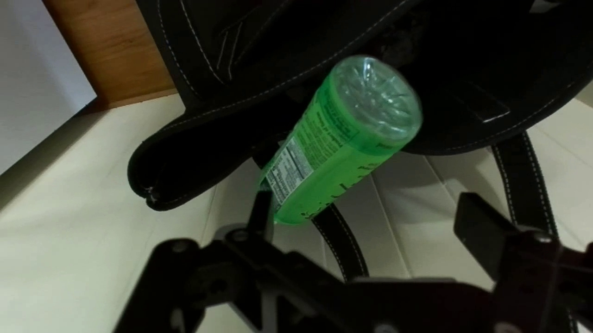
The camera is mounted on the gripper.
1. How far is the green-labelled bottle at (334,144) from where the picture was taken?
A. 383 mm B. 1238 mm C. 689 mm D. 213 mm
D. 213 mm
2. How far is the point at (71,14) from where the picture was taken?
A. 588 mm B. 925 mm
B. 925 mm
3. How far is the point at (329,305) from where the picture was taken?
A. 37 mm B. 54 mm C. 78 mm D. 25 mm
C. 78 mm
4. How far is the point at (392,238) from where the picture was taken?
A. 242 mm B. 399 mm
B. 399 mm
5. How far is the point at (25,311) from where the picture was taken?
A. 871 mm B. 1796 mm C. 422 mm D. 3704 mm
C. 422 mm
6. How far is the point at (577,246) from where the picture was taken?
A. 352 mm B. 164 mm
A. 352 mm
